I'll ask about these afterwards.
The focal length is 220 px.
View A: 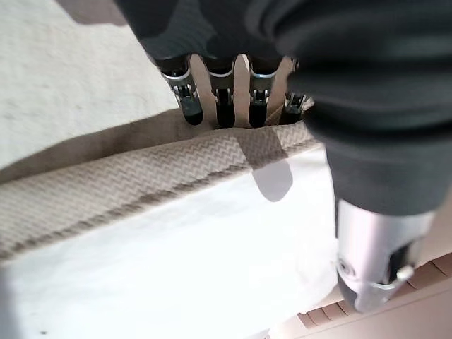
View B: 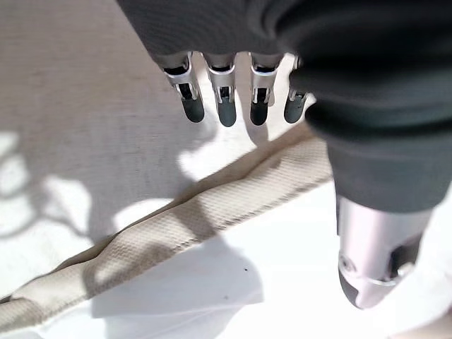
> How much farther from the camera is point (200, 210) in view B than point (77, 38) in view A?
6.4 centimeters
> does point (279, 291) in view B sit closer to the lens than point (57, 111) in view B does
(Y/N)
N
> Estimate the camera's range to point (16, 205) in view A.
8.8 centimeters
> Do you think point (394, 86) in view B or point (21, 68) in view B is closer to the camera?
point (394, 86) in view B
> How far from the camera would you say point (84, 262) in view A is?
10.2 centimeters
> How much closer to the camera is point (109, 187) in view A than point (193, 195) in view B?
10.1 centimeters
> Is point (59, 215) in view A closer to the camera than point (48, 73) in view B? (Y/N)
Y
